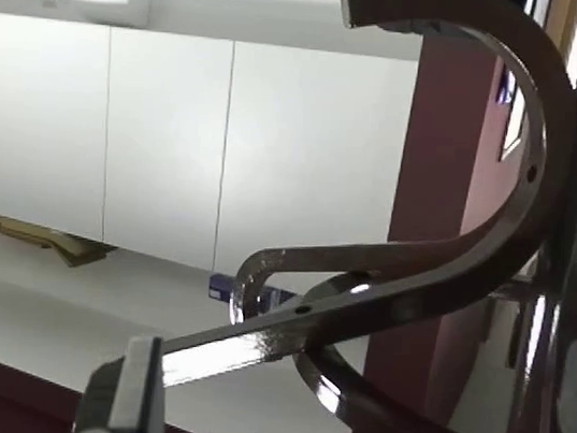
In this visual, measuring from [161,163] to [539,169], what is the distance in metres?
2.093

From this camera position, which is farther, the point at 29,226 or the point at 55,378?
the point at 29,226

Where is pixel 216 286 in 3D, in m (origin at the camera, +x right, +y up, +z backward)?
(-0.238, -0.229, -2.384)

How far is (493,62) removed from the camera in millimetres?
1701

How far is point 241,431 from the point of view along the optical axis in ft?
7.357

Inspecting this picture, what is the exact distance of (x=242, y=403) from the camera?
2.384 meters

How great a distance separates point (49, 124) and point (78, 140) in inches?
5.18

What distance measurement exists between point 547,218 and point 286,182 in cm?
186.7

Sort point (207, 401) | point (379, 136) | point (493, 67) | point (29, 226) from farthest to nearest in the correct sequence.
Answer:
point (29, 226) → point (207, 401) → point (379, 136) → point (493, 67)

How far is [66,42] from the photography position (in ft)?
8.068

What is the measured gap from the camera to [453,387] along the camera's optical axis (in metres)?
2.627

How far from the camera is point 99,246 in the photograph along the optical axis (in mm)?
2667

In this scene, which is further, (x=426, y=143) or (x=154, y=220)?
(x=154, y=220)

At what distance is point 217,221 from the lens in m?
2.355

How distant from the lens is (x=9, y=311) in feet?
9.279

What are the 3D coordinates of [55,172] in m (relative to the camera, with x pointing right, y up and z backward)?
(-0.833, 0.158, -2.575)

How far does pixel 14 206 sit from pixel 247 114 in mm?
1033

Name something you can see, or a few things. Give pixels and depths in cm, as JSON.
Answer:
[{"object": "coat stand", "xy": [542, 212], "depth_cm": 37.9}]
